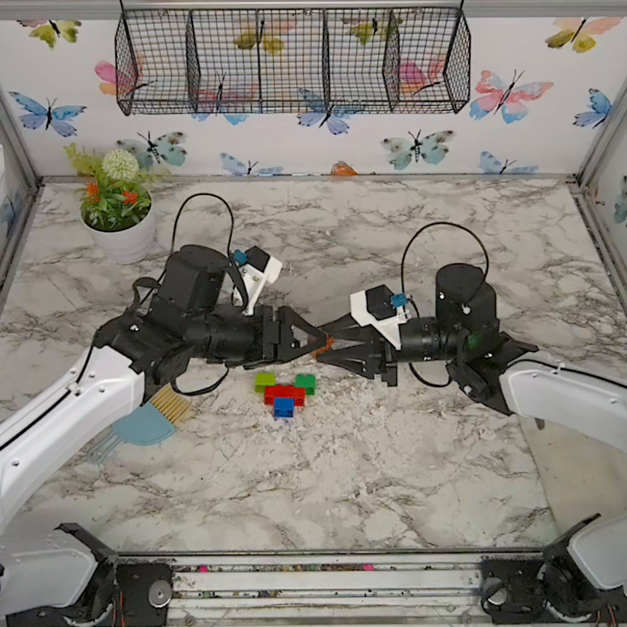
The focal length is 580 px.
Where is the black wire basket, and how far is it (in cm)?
(307, 47), 99.1 cm
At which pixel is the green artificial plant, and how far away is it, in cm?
(115, 194), 99.3 cm
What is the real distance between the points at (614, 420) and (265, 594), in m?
0.505
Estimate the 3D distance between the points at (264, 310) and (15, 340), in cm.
54.4
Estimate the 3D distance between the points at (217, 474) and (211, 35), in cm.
69.6
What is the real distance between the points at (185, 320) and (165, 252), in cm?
51.7
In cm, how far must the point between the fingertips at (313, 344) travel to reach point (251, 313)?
10.3
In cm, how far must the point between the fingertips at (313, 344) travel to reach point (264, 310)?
11.1
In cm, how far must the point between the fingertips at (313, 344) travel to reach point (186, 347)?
20.0
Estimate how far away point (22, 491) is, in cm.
45.3
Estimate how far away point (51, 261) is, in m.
1.100
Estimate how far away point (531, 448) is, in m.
0.873
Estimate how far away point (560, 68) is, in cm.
105.9
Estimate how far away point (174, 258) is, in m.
0.616
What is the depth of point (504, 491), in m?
0.841
